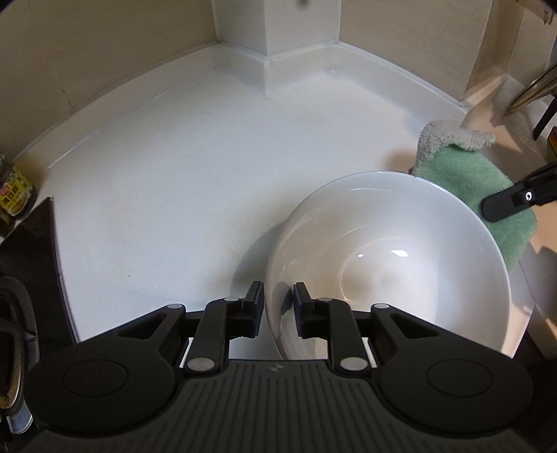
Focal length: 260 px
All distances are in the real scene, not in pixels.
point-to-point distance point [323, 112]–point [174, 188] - 8 inches
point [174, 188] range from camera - 10 inches
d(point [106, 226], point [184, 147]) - 5 inches
